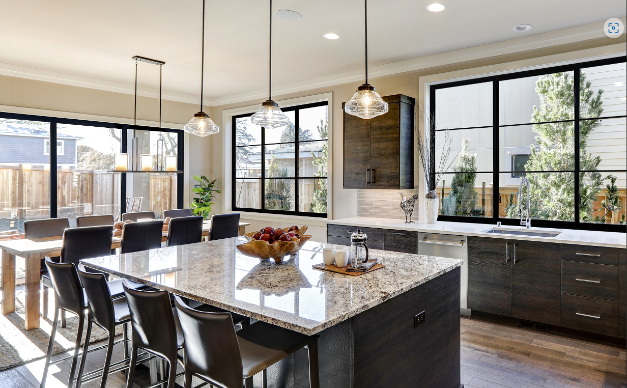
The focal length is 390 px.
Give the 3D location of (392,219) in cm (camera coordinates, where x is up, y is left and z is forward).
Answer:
(-31, -96, 477)

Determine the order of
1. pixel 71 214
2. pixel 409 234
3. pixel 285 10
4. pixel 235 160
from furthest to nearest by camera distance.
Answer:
pixel 235 160, pixel 71 214, pixel 409 234, pixel 285 10

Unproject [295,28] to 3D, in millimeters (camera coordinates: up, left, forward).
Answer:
(1548, 165, 3650)

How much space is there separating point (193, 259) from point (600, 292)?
10.1 ft

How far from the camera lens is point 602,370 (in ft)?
8.77

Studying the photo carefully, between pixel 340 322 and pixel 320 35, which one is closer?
pixel 340 322

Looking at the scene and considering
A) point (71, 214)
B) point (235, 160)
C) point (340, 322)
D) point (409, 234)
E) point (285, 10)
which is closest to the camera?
point (340, 322)

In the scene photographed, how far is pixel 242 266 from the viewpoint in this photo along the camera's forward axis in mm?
2182

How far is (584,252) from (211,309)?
2.90 m

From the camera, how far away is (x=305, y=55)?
4418mm

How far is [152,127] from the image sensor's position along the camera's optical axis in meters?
6.20

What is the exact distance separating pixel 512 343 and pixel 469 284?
0.67 metres

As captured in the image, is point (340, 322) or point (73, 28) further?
point (73, 28)

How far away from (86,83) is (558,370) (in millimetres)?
6210

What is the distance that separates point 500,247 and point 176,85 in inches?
194

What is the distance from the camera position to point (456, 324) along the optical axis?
2.29m

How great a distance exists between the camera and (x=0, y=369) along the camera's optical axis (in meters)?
2.71

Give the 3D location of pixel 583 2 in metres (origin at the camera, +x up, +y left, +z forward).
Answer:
(1.50, -2.12, 3.05)

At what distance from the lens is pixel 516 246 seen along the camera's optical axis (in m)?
3.40

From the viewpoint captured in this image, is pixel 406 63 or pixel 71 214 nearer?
pixel 406 63

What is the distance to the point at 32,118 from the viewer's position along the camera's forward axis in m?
5.02

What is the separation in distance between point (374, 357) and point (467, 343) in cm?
194

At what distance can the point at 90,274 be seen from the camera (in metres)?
1.88
